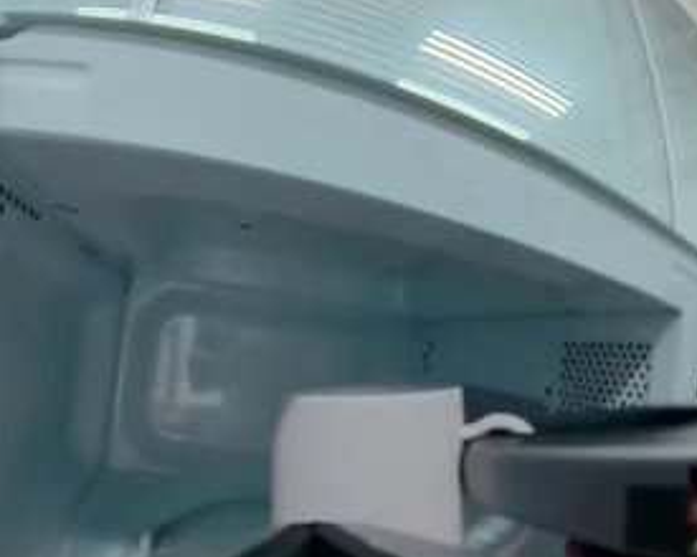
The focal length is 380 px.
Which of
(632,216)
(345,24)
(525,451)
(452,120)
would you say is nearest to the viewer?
(525,451)

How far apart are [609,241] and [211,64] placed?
16.8cm

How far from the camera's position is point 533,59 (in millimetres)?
678

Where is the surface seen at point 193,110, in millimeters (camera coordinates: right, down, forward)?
(-40, -47, 97)

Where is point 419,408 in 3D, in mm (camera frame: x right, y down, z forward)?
(26, 45, 130)

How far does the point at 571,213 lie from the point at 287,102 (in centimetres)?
11.6

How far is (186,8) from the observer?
43.7cm

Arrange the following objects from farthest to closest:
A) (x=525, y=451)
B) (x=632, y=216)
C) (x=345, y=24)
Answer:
(x=345, y=24)
(x=632, y=216)
(x=525, y=451)

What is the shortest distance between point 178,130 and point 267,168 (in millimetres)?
26

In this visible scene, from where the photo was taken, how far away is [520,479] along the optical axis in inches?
4.13

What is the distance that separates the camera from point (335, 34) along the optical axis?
0.519 meters

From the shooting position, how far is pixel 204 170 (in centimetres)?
10.5

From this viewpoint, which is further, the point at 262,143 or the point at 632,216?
the point at 632,216

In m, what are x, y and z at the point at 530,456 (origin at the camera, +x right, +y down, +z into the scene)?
(0.056, 0.052, 0.104)

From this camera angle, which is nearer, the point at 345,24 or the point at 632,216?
the point at 632,216

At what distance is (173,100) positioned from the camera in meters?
0.095

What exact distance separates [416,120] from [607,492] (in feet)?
0.397

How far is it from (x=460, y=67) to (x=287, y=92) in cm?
60.4

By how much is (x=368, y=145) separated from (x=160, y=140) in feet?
0.194

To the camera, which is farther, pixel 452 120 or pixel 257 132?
pixel 452 120

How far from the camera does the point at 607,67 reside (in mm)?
791

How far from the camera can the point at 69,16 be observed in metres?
0.083

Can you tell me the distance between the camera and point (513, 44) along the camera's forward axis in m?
0.663
